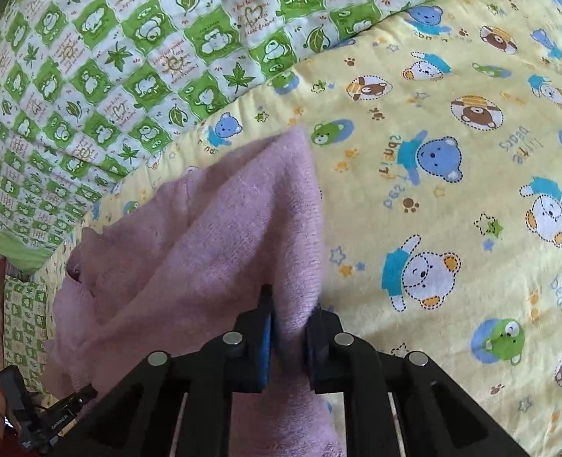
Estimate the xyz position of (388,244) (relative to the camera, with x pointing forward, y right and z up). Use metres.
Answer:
(0.104, 0.049, -0.007)

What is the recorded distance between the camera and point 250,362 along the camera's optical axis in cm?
7.0

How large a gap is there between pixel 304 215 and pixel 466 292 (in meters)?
0.082

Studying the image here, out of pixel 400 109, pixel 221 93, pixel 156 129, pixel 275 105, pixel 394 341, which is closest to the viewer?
pixel 394 341

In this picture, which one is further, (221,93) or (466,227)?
(221,93)

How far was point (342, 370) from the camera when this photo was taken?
2.62 inches

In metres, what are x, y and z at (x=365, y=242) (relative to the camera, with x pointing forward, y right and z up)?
(0.110, 0.040, -0.007)

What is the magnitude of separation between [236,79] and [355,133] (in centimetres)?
13.3

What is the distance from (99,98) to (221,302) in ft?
0.779

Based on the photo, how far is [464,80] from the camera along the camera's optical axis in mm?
103

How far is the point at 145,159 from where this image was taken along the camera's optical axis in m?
0.251

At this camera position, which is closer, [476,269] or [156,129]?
[476,269]

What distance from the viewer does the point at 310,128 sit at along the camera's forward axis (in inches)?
6.06

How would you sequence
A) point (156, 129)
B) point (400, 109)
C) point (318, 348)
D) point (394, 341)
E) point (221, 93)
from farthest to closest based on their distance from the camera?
point (156, 129) > point (221, 93) > point (400, 109) > point (394, 341) > point (318, 348)

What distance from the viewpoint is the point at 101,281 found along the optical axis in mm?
195

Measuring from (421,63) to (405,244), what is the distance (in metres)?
0.134

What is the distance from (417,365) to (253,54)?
233mm

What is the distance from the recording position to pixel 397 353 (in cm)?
9.2

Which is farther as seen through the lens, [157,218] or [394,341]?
[157,218]

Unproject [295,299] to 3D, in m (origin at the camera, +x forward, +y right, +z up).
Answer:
(0.094, 0.006, -0.028)

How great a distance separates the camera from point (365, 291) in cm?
10.5

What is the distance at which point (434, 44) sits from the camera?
11.5cm

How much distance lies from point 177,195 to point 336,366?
16.1 cm
